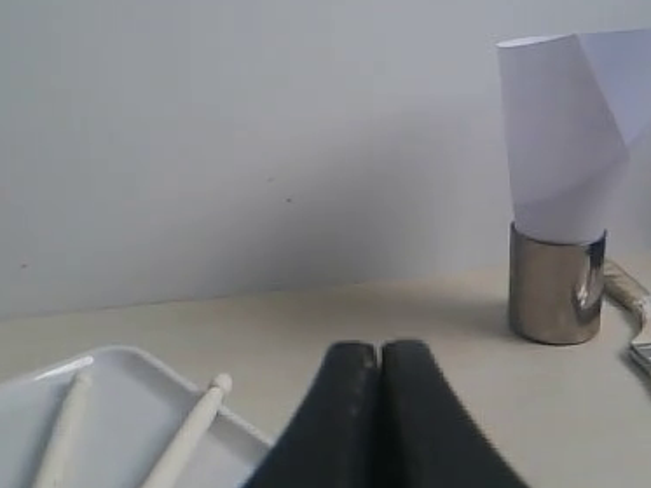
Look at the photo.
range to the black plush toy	no black plush toy visible
range to the metal cup	60.6 cm
depth of the rolled white paper	53.2 cm
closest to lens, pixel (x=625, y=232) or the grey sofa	not in view
